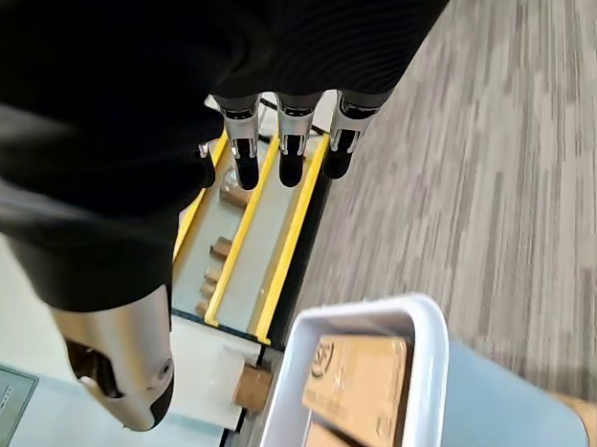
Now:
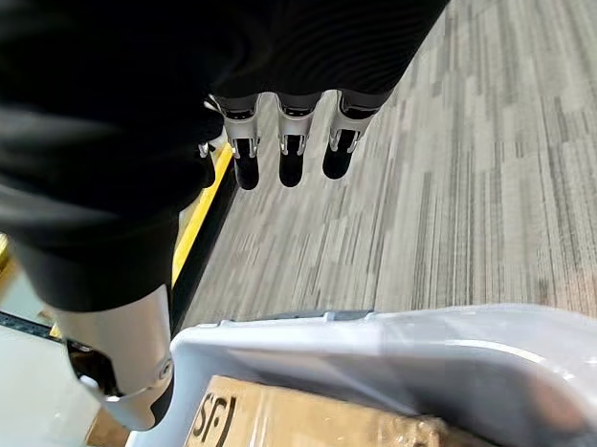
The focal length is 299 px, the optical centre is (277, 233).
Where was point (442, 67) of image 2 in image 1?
[512, 62]
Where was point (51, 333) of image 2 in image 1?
[205, 321]
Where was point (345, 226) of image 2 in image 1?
[427, 225]
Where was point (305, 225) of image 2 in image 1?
[391, 225]
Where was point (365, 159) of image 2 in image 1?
[444, 160]
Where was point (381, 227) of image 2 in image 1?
[457, 225]
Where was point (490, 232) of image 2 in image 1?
[549, 228]
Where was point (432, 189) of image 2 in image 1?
[502, 188]
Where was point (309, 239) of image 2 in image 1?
[395, 237]
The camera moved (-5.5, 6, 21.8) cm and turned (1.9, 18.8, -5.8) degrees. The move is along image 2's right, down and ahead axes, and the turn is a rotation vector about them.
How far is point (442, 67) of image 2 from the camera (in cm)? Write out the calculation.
In image 1: (512, 62)
Lens distortion: small
Without the rotation = (512, 62) rotated by (-1.9, -18.8, 5.8) degrees = (392, 118)
Shift in y = 118 - 67 = 51 px
Pixels from centre = 118 - 233 = -115 px
Depth = (focal length * move down - pixels from centre * move ahead) / shift = (299 * 6 - (-115) * 21.8) / 51 = (1794 - (-2507)) / 51 = 4301 / 51 = 84.3 cm
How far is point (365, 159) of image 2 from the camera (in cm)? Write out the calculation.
In image 1: (444, 160)
Lens distortion: small
Without the rotation = (444, 160) rotated by (-1.9, -18.8, 5.8) degrees = (336, 189)
Shift in y = 189 - 159 = 30 px
Pixels from centre = 189 - 233 = -44 px
Depth = (focal length * move down - pixels from centre * move ahead) / shift = (299 * 6 - (-44) * 21.8) / 30 = (1794 - (-959.2)) / 30 = 2753.2 / 30 = 91.8 cm
